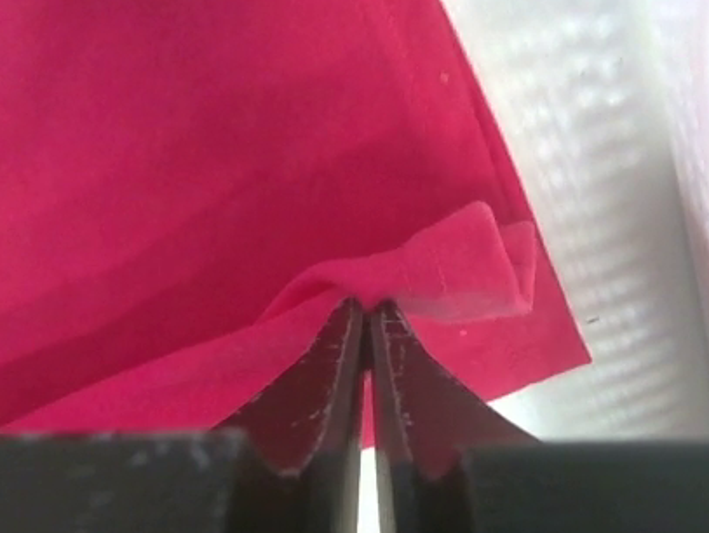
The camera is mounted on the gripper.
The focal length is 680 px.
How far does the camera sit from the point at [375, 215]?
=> 19.3 cm.
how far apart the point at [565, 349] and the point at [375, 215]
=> 7.9 cm.
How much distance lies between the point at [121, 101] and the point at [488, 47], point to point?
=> 10.0 cm.
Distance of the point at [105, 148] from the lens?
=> 18.4 cm.
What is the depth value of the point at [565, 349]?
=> 21.9 cm.
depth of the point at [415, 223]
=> 19.2 cm.
